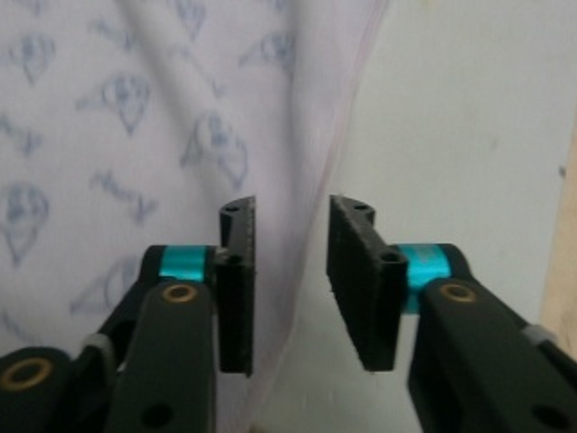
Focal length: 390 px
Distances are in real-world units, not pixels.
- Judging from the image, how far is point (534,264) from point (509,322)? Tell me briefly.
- Just about 8.0cm.
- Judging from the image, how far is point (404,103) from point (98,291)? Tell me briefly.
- Just about 13.1cm.
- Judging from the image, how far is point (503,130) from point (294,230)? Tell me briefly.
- Just about 9.9cm.
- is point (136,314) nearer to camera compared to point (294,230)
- Yes.
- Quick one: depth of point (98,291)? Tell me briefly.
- Looks like 10.7cm.
